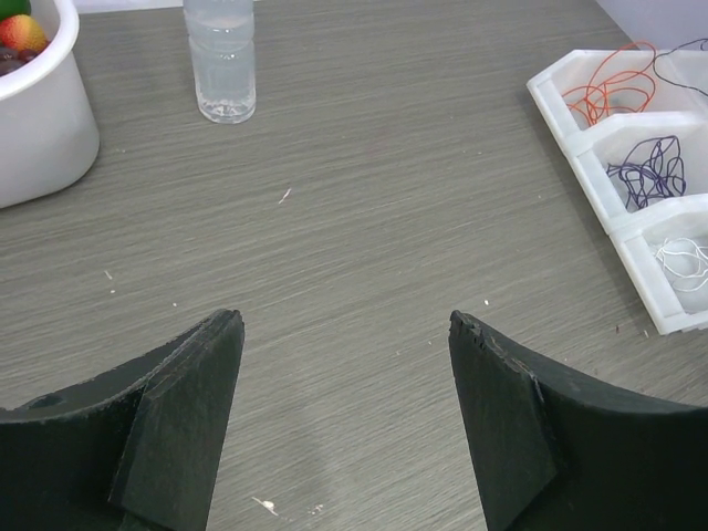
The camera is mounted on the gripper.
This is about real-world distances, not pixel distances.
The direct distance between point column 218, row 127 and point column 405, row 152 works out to 0.218 metres.
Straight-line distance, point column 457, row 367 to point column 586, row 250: 0.440 metres.
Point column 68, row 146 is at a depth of 0.378 metres.
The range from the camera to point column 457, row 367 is 0.138 metres.
